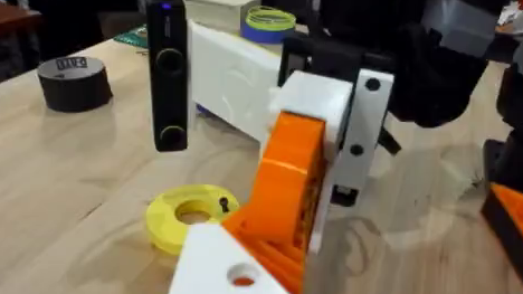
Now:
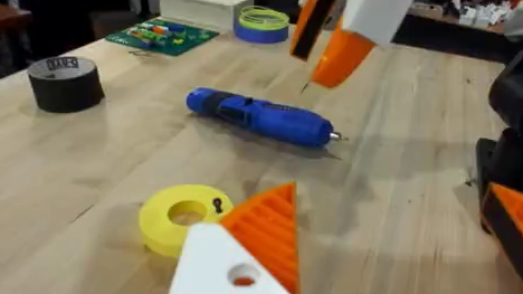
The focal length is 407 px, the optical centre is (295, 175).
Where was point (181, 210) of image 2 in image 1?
[188, 209]
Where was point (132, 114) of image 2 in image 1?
[140, 114]
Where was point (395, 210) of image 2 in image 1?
[400, 211]
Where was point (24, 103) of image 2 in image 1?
[33, 102]
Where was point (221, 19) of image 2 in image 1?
[228, 19]
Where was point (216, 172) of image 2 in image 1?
[223, 172]
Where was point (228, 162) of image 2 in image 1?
[235, 162]
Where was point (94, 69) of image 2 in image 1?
[102, 69]
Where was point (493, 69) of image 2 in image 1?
[500, 71]
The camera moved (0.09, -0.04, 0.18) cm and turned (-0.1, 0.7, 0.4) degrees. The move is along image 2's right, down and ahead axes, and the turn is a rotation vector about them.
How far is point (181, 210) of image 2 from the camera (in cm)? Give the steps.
Match in image 1: (188, 209)
Lens distortion: small
Without the rotation = (188, 209) rotated by (0.1, -0.7, -0.4) degrees = (183, 209)
Shift in x = 183 - 181 = 2 px, too small to triangulate
Estimated depth ≈ 40.9 cm
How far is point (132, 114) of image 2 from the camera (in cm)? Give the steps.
Match in image 1: (140, 114)
Lens distortion: small
Without the rotation = (140, 114) rotated by (0.1, -0.7, -0.4) degrees = (134, 114)
Shift in x = 134 - 132 = 2 px, too small to triangulate
Estimated depth ≈ 56.9 cm
